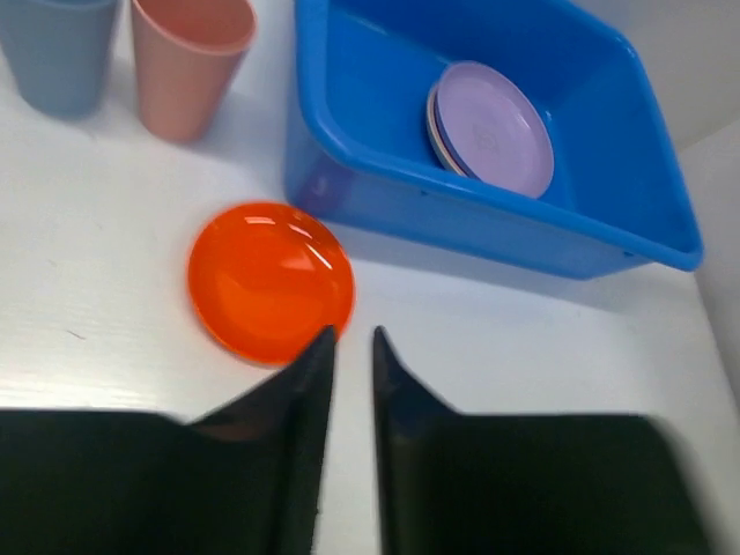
How far is the blue cup from where the fingertips are, in centimetres?
Answer: 31
is the orange plate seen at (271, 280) more right than the gripper fingers
Answer: nope
Along the gripper's pointing direction, would the orange plate lie beyond a 30 cm advance?
Answer: nope
